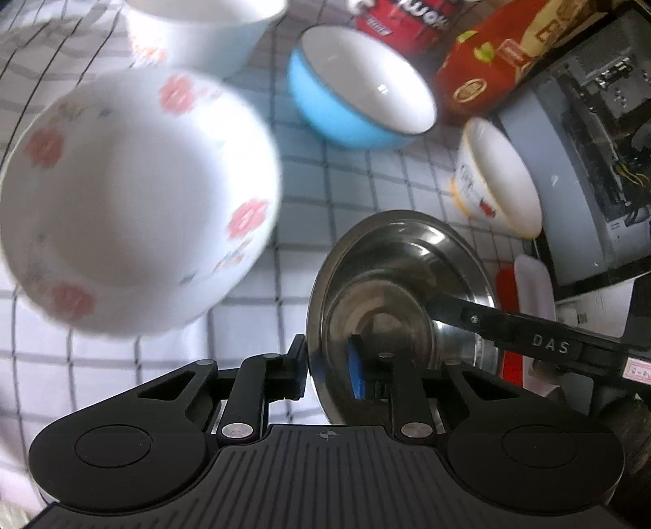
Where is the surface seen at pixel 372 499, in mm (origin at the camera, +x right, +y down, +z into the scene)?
(8, 40, 40)

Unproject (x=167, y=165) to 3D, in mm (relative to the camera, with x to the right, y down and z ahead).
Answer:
(-114, -74, 183)

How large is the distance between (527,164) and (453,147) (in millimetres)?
143

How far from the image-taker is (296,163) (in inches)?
9.38

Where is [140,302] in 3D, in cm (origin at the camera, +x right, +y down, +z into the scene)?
(-11.1, 2.0, 15.4)

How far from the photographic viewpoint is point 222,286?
16.0 cm

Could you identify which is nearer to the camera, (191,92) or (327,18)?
(191,92)

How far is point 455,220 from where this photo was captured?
31.7cm

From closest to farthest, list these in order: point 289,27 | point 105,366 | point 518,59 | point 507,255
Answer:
point 105,366
point 518,59
point 289,27
point 507,255

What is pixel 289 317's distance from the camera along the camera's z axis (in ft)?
0.66

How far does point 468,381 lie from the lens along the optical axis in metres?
0.08

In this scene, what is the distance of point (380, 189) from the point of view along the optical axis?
0.27 m

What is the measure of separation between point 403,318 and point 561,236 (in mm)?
319

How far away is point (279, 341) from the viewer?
194 mm

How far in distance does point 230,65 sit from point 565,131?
454 mm

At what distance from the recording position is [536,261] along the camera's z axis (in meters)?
0.33

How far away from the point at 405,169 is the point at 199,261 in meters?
0.23

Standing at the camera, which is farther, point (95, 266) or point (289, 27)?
point (289, 27)

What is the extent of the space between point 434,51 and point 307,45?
0.20 m

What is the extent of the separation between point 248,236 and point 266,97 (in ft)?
0.52

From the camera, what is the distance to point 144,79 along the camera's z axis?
15.6 centimetres

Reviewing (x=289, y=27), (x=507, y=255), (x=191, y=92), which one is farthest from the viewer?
(x=507, y=255)
